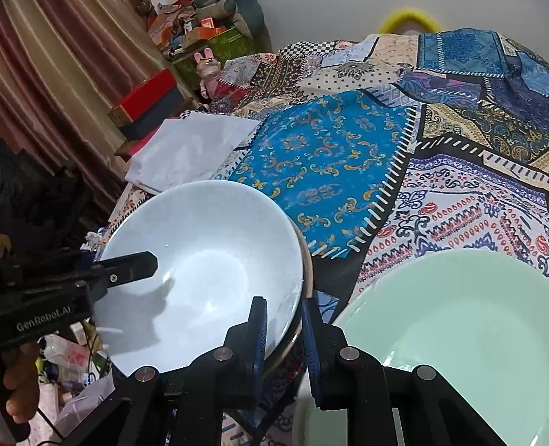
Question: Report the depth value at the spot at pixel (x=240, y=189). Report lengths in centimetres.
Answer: Approximately 16.8 centimeters.

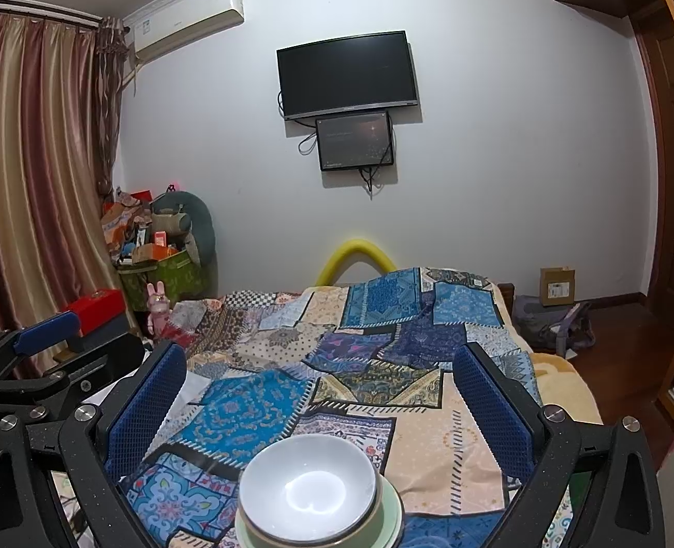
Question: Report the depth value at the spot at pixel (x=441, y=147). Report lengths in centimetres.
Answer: Approximately 156.2 centimeters.

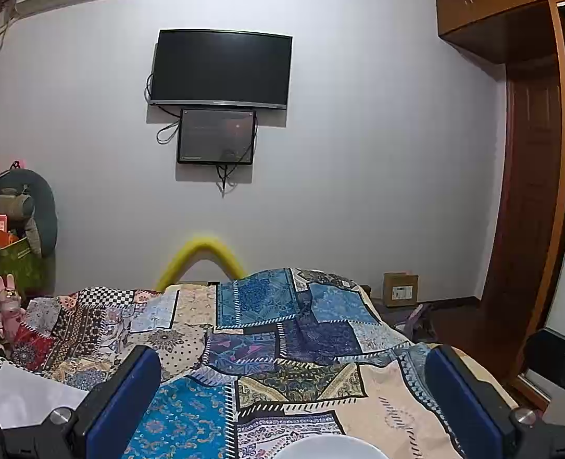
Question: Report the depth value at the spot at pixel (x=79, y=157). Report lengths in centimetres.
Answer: Approximately 149.2 centimeters.

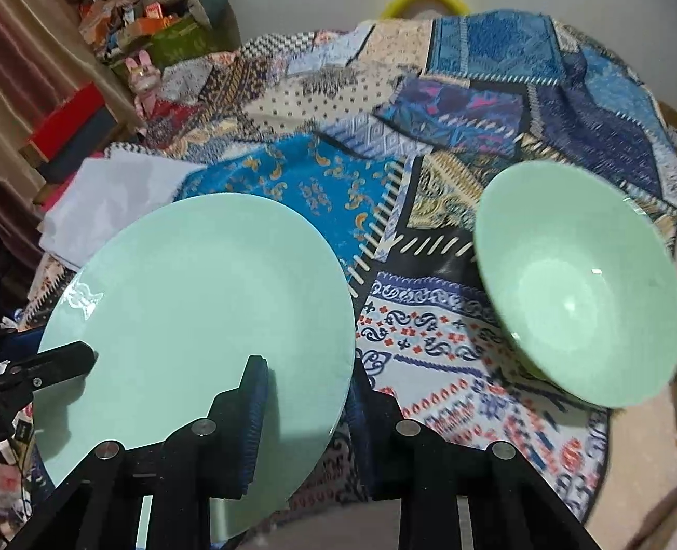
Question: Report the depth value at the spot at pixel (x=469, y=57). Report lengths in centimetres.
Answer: Approximately 45.0 centimeters.

